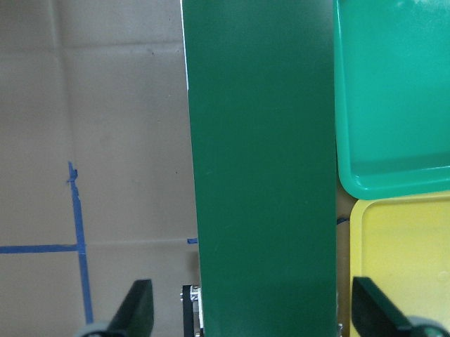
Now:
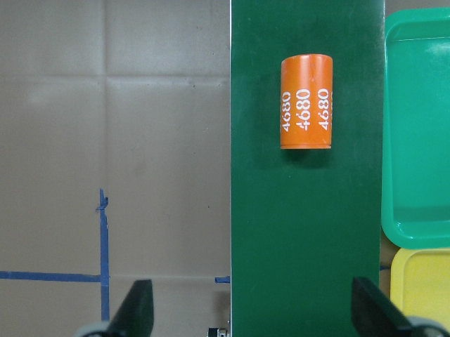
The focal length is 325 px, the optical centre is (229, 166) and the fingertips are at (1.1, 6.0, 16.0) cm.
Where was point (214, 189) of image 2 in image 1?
[180, 155]
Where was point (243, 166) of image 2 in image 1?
[203, 131]
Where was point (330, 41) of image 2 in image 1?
[278, 4]
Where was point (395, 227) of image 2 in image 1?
[352, 180]
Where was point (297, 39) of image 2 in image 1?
[248, 4]
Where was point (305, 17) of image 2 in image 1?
out of view
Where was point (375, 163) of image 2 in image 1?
[328, 123]
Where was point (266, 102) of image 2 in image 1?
[222, 68]
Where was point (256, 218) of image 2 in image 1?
[218, 181]
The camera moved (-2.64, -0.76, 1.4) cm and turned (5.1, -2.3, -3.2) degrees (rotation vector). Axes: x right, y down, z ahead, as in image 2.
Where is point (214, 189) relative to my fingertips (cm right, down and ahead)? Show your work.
Same point in image 1: (180, 155)
Lens distortion: small
Corrected for the turn = (180, 155) rotated by (-5.1, 2.3, 3.2) degrees = (193, 182)
Shift in x = 193 − 214 = -21 px
Pixels from centre = 193 − 229 = -36 px
Depth = (focal length × move right − pixels from centre × move ahead) / shift = (325 × (-2.64) − (-36) × 1.4) / (-21) = (-858 − (-50.4)) / (-21) = -807.6 / (-21) = 38.5 cm
Right of the camera = (x − centre x) × depth / focal length = (214 − 229) × 38.5 / 325 = -1.8 cm
Down from the camera = (y − centre y) × depth / focal length = (189 − 166) × 38.5 / 325 = 2.7 cm
From the fingertips = (right, down, depth) − fingertips = (-1.8, 2.7, 38.5) − (1.1, 6.0, 16.0) = (-2.9, -3.3, 22.5) cm
Between the fingers? no
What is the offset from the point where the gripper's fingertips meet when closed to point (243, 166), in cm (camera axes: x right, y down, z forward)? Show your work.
Same point in image 1: (203, 131)
Lens distortion: small
Corrected for the turn = (203, 131) rotated by (-5.1, 2.3, 3.2) degrees = (217, 159)
Shift in x = 217 − 243 = -26 px
Pixels from centre = 217 − 229 = -12 px
Depth = (focal length × move right − pixels from centre × move ahead) / shift = (325 × (-2.64) − (-12) × 1.4) / (-26) = (-858 − (-16.8)) / (-26) = -841.2 / (-26) = 32.4 cm
Right of the camera = (x − centre x) × depth / focal length = (243 − 229) × 32.4 / 325 = 1.4 cm
Down from the camera = (y − centre y) × depth / focal length = (166 − 166) × 32.4 / 325 = 0.0 cm
From the fingertips = (right, down, depth) − fingertips = (1.4, 0.0, 32.4) − (1.1, 6.0, 16.0) = (0.3, -6.0, 16.4) cm
Between the fingers? no
